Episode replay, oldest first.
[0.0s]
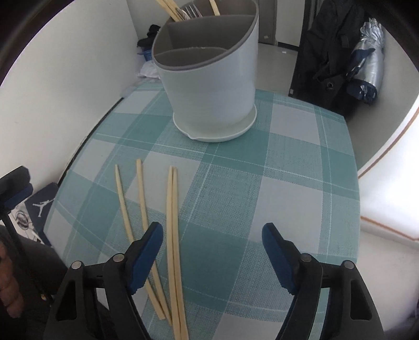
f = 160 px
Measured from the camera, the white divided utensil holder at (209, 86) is 127 mm away.
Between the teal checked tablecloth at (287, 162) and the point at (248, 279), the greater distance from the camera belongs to the teal checked tablecloth at (287, 162).
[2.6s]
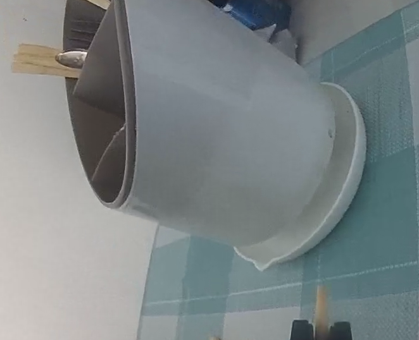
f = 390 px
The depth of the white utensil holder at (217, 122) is 157 mm.
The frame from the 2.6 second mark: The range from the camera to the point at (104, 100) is 226 mm.
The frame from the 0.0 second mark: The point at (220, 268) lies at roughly 133 mm from the camera.
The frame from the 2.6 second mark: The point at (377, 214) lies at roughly 173 mm from the camera.
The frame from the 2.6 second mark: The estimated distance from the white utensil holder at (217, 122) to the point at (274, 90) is 33 mm.
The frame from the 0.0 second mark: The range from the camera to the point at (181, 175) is 182 mm.
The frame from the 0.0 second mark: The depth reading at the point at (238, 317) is 107 mm.
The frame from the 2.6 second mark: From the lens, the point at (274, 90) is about 170 mm away.
